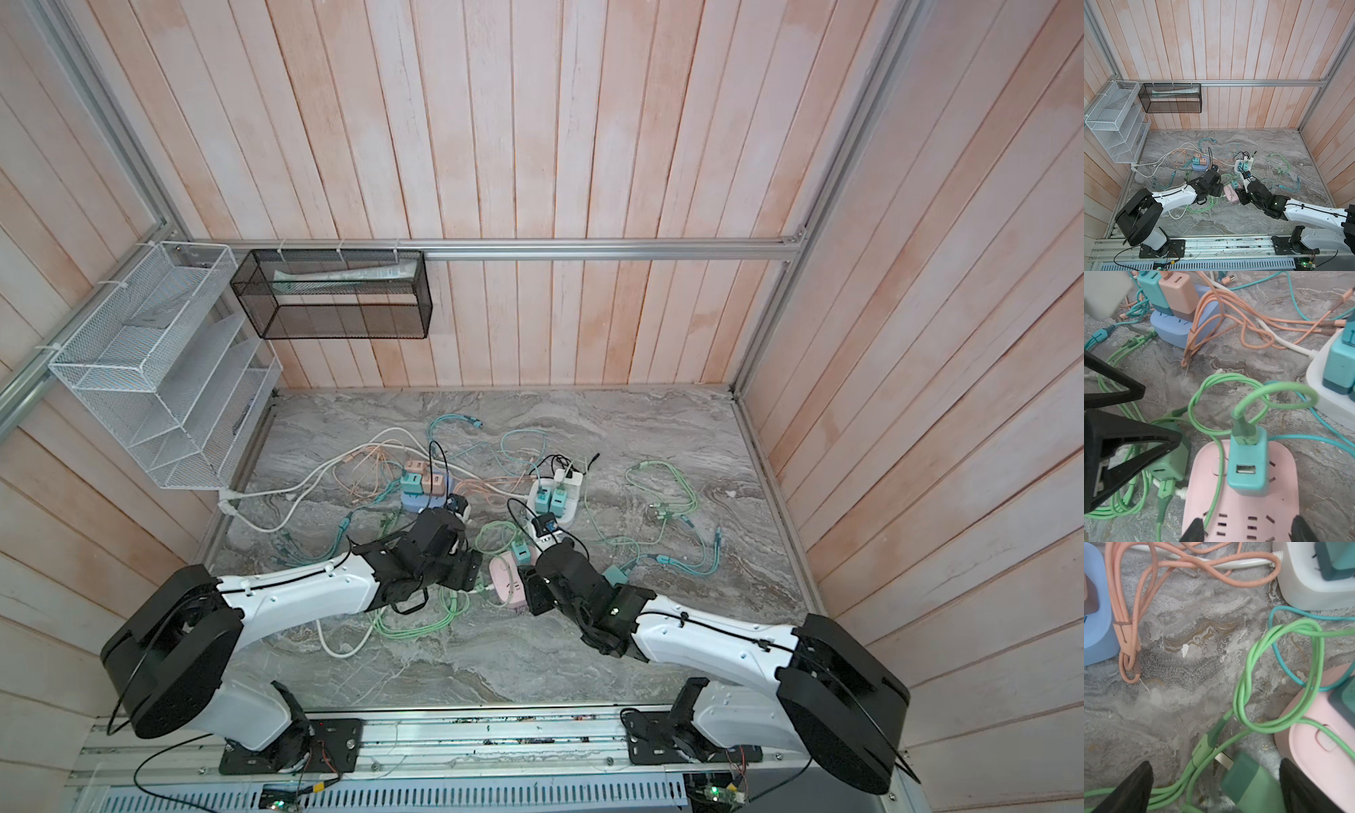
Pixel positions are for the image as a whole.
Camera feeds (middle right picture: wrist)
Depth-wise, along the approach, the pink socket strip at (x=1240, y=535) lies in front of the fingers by 3 centimeters.
